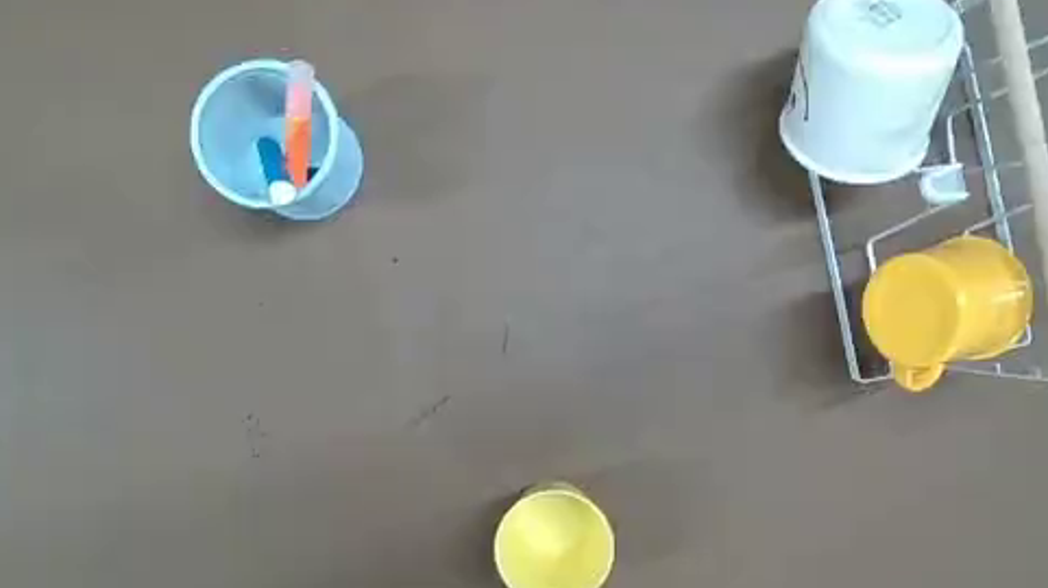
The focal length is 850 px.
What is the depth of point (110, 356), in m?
0.61
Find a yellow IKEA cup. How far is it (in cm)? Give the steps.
Location: (948, 303)
Opposite edges: (873, 340), (1025, 270)
Apparent size = √((1025 − 873)² + (340 − 270)²) = 167 px
Real size ≈ 9.4 cm
Depth = focal length × real size ÷ apparent size = 850 × 9.4 ÷ 167 = 47.8 cm
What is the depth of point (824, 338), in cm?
62.1
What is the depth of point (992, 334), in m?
0.48
